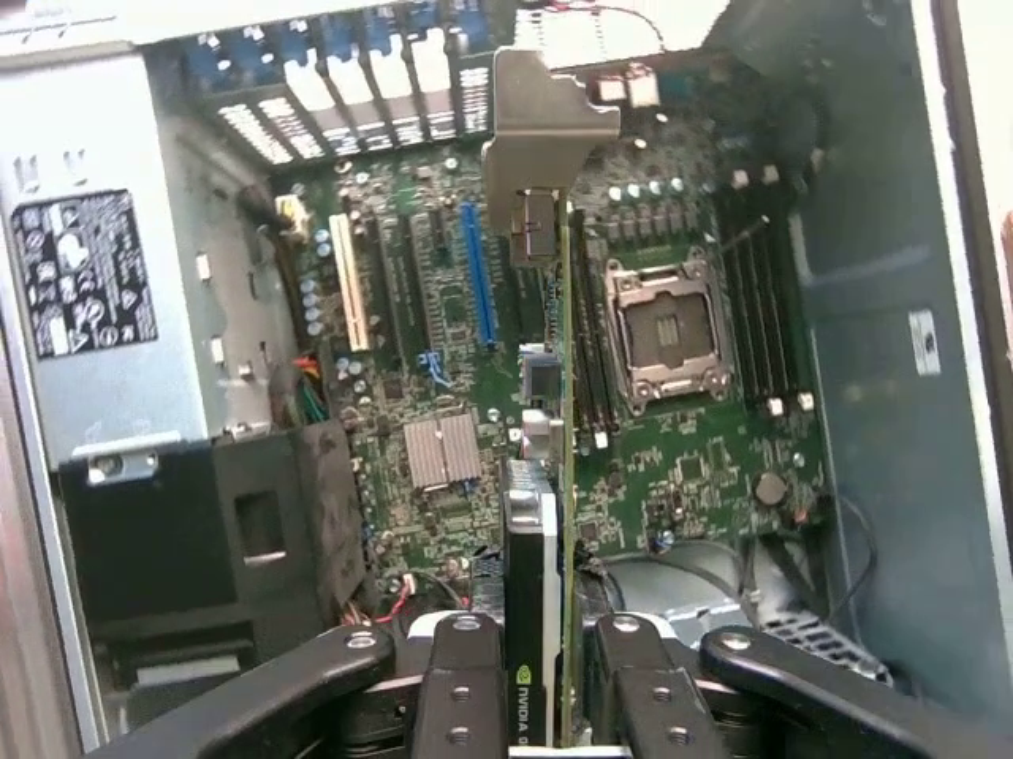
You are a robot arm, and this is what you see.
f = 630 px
Prompt: Suppose the image is cut down the middle and the two halves trade places. Would the part of the motherboard seen at <698, 434> then sit in the left-hand half?
Response: yes

Prompt: With sorted(objs, key=lambda o: o.x), would the CPU socket appear before or after a detection at the image's centre column?
Response: after

